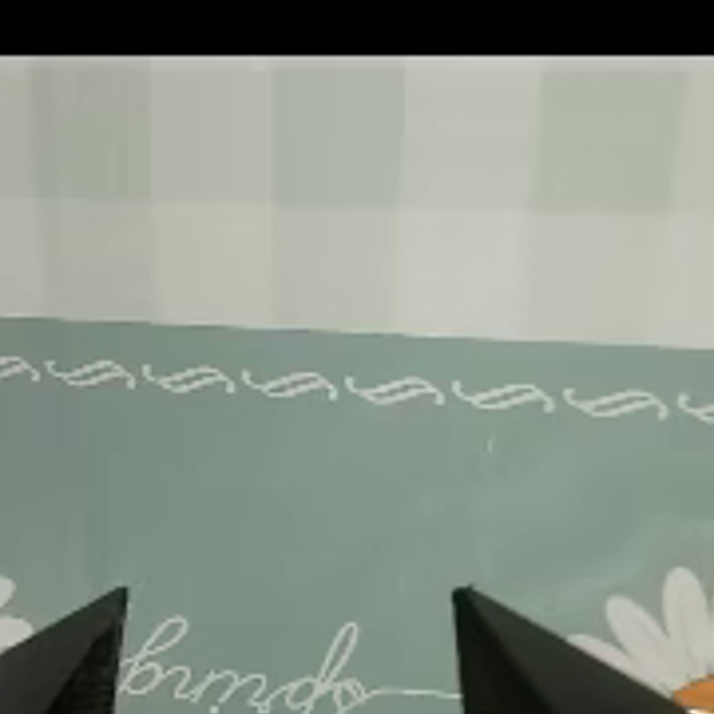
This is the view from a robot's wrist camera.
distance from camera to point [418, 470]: 31.9 centimeters
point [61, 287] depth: 31.4 centimeters
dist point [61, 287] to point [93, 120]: 5.7 centimeters
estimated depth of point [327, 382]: 31.6 centimeters
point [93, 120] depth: 30.0 centimeters
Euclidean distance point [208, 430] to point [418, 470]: 7.6 centimeters
